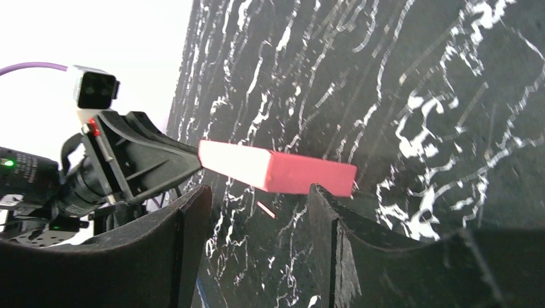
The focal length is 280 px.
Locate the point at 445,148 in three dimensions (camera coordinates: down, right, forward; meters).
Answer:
(-0.005, 0.103, 0.165)

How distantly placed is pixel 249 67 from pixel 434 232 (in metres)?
0.290

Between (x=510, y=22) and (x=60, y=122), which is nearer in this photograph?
(x=510, y=22)

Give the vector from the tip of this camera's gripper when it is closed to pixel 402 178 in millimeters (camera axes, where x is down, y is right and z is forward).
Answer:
(-3, 95, 37)

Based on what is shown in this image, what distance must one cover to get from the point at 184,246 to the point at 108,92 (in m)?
0.289

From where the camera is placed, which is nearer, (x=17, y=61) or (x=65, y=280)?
(x=65, y=280)

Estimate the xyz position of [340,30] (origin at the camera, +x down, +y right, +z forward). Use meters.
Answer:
(-0.109, 0.058, 0.238)

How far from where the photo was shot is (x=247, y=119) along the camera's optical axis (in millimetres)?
362

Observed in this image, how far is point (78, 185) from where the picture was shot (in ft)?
1.010

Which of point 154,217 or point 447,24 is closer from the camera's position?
point 154,217

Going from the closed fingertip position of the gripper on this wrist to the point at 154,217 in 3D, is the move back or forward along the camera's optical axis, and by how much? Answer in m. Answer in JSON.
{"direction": "back", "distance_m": 0.053}

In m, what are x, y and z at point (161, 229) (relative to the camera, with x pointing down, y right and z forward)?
(0.022, -0.034, 0.083)

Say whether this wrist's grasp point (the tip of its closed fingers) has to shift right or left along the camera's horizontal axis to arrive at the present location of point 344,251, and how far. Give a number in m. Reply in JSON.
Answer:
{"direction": "right", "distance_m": 0.027}

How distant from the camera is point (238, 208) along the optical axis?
14.62 inches

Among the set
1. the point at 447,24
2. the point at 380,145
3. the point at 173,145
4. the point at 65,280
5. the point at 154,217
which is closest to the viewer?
the point at 65,280

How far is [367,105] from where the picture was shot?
21.2cm

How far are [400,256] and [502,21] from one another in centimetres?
16.7

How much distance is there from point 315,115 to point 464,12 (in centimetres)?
13.0

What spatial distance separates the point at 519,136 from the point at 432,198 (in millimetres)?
55

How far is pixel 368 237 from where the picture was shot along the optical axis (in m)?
0.073

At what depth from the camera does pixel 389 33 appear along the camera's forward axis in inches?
7.89

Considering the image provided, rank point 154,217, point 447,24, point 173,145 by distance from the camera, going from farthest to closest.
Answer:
point 173,145 → point 447,24 → point 154,217

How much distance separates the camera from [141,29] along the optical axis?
1.930 ft

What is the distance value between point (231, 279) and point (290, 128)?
0.745 feet

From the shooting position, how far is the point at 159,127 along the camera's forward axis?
0.714 metres

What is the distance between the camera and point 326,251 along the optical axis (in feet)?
0.328

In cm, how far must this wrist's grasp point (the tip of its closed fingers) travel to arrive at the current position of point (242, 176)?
5.0
